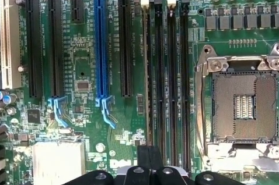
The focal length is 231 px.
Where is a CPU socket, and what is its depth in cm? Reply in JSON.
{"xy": [244, 99], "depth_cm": 18.7}
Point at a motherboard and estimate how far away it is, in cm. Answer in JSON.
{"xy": [84, 70], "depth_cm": 20.3}
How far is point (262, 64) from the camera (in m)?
0.184
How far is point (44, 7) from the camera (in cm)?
20.5
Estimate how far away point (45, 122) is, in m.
0.209
